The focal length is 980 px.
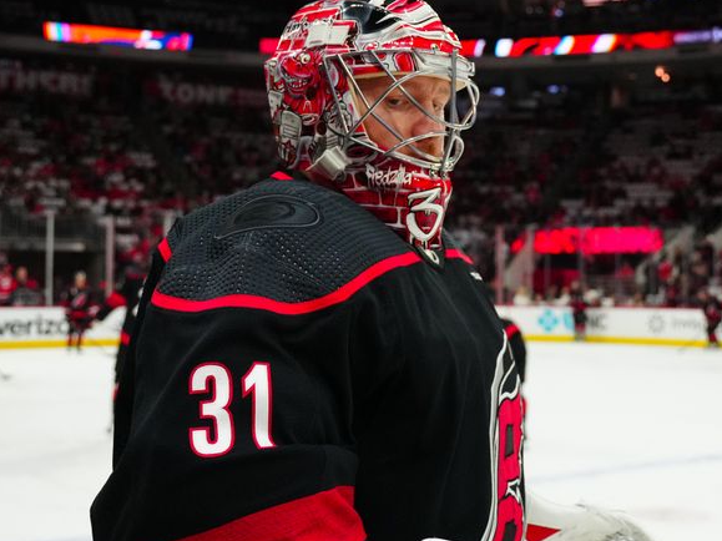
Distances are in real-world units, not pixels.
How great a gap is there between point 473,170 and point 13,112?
12.9m

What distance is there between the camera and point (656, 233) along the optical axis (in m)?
18.1

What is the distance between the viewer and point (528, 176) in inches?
1116

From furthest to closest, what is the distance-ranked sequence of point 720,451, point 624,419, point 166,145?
point 166,145, point 624,419, point 720,451

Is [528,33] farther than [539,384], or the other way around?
[528,33]

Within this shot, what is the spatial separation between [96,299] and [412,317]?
607 inches

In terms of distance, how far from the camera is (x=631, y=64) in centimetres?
2750

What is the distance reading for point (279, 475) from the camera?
3.19 feet

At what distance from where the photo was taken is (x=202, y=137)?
29.0 metres

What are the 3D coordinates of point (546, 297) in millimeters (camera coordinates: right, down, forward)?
(3597, 519, 18978)

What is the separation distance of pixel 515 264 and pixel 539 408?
9.82 meters

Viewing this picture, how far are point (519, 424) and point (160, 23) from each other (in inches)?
1117

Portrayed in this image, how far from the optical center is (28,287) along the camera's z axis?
16.1 meters

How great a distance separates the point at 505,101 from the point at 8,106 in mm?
15170

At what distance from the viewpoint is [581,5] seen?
29764 millimetres

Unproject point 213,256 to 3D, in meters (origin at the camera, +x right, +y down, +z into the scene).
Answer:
(-0.16, -0.02, 1.09)

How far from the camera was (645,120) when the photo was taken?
2948 centimetres

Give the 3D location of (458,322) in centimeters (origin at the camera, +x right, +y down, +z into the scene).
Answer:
(12, 7, 125)

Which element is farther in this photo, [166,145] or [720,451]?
[166,145]

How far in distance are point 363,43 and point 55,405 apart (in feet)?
27.6

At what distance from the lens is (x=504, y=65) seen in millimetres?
28274

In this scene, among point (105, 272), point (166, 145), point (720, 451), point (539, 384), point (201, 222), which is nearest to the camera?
point (201, 222)
